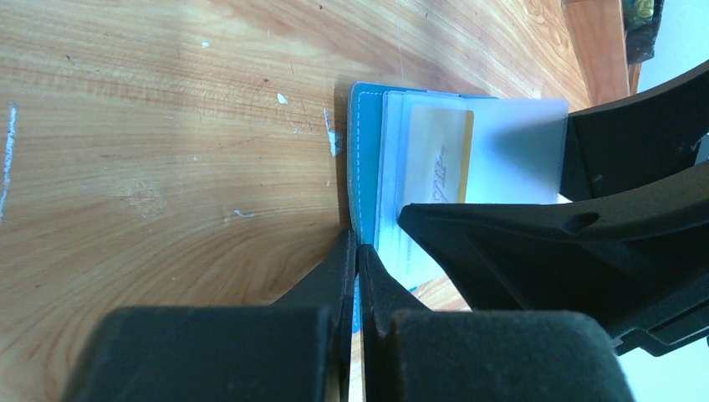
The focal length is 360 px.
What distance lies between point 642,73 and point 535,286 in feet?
2.320

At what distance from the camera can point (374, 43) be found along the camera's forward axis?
5.99 inches

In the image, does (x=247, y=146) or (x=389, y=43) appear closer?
(x=247, y=146)

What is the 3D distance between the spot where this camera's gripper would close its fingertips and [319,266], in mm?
40

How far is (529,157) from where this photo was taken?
188 mm

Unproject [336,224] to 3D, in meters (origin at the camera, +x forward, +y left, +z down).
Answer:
(0.148, 0.010, 0.008)

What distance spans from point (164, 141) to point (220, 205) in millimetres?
24

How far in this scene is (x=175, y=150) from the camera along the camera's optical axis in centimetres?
9.6

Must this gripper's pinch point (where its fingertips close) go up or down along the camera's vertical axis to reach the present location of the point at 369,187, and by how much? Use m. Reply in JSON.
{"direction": "up", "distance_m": 0.026}

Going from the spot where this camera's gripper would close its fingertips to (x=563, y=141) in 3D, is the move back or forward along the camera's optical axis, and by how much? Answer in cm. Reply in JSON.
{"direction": "forward", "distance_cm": 3.1}

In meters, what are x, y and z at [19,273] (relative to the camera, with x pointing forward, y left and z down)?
(0.075, 0.072, 0.014)

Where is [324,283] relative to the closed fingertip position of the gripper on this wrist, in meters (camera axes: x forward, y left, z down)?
(-0.052, 0.009, 0.003)

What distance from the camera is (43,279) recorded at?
78 millimetres

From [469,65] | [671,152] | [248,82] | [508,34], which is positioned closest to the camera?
[248,82]

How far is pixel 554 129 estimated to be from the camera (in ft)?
0.586

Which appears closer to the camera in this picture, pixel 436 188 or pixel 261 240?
pixel 261 240

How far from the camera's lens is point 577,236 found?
0.095 meters

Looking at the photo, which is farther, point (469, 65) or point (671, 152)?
point (469, 65)

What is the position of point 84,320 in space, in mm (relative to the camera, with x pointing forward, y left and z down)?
(85, 66, 28)

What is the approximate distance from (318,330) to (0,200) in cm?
7.6

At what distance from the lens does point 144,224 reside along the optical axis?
0.304 ft

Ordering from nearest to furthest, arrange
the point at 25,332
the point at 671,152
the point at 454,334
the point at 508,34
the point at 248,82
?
the point at 454,334 → the point at 25,332 → the point at 248,82 → the point at 671,152 → the point at 508,34

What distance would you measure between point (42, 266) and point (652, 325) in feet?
0.478

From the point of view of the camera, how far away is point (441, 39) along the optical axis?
192mm

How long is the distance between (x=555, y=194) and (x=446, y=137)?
0.070 m

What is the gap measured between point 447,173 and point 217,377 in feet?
0.537

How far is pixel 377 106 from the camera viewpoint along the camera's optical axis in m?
0.148
